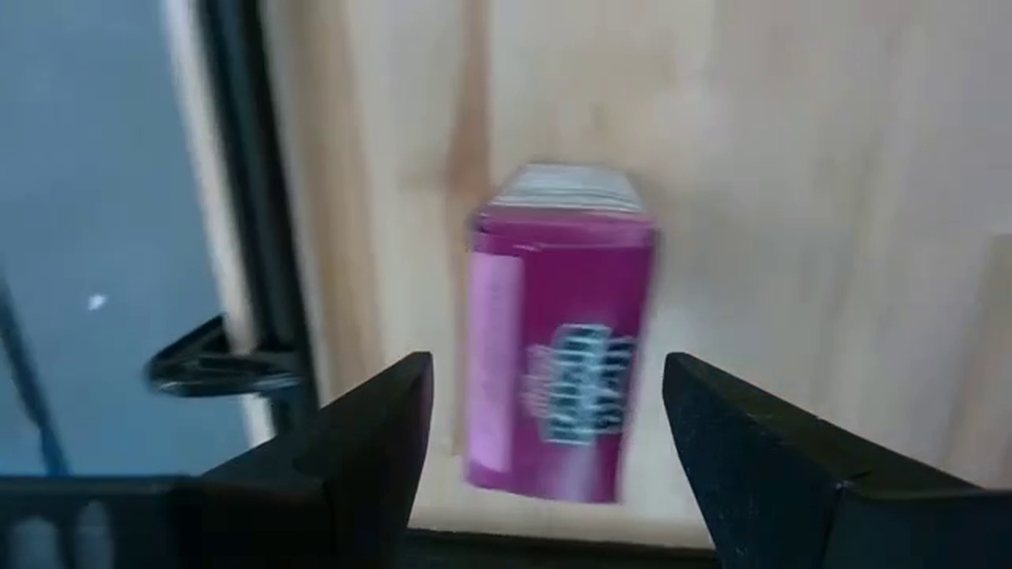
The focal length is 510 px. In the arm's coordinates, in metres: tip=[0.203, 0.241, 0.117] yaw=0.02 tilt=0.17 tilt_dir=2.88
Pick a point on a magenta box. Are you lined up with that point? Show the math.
Magenta box: at (563, 364)
Spot straight below the gripper: (557, 371)
Gap right in the picture ≈ 0.001 m
Gap up in the picture ≈ 0.001 m
Picture right, in the arm's axes = (cos(yaw), sin(yaw)) = (cos(0.02), sin(0.02)) = (1.000, 0.020)
Picture up, in the arm's axes = (-sin(yaw), cos(yaw)) = (-0.020, 1.000)
Move = gap right * picture right + gap up * picture up = 0.001 * (1.000, 0.020) + 0.001 * (-0.020, 1.000) = (0.001, 0.001) m
Target = tip + move = (0.203, 0.241) + (0.001, 0.001) = (0.204, 0.242) m
Length of the move = sqrt(0.001^2 + 0.001^2) = 0.001 m
Lined up (within 0.02 m)? 0.001 < 0.02, so yes
